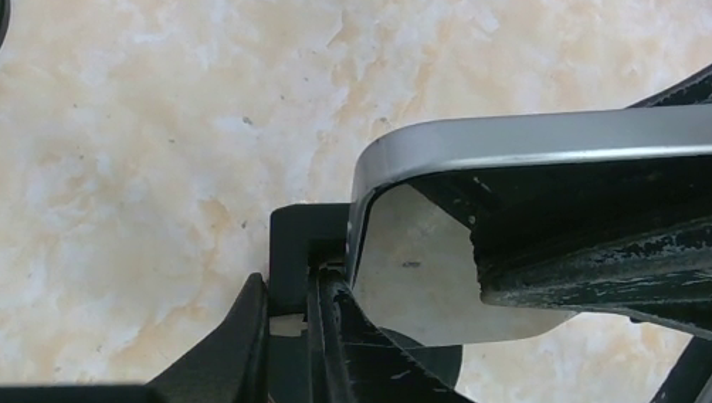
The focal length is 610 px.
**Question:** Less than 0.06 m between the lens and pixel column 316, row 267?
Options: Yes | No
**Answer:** No

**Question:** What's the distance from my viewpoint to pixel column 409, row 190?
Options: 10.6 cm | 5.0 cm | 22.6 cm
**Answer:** 10.6 cm

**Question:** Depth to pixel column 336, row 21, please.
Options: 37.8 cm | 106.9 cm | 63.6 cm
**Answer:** 37.8 cm

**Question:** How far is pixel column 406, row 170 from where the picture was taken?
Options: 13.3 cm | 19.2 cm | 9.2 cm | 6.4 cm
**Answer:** 9.2 cm

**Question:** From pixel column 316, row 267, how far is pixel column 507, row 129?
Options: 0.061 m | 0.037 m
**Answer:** 0.061 m

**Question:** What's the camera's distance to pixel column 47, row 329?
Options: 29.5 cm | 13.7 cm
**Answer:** 29.5 cm

